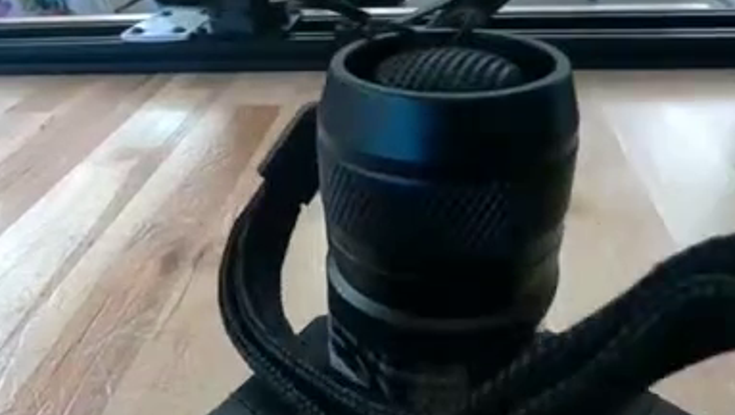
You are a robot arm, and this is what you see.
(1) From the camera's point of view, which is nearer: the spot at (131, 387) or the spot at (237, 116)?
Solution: The spot at (131, 387).
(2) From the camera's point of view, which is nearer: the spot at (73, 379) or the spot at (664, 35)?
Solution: The spot at (73, 379).
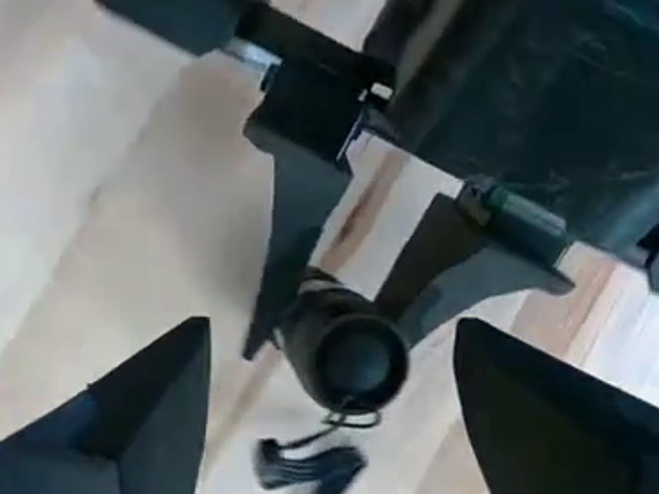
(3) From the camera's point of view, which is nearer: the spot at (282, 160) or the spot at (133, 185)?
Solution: The spot at (282, 160).
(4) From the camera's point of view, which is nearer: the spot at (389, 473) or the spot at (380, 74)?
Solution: The spot at (380, 74).
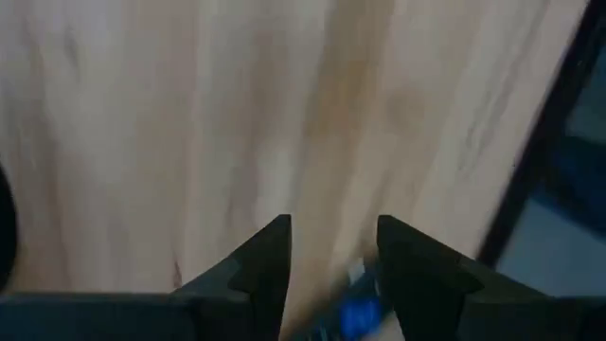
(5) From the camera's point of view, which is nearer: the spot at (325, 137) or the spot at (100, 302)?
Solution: The spot at (100, 302).
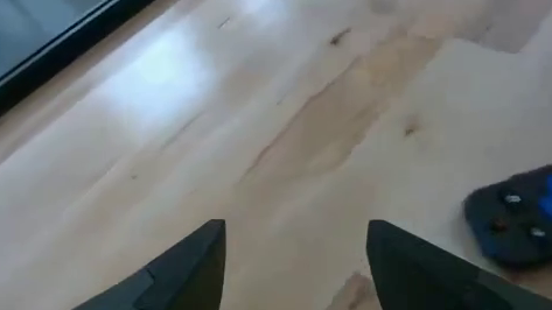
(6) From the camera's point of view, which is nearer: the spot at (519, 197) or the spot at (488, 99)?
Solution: The spot at (519, 197).
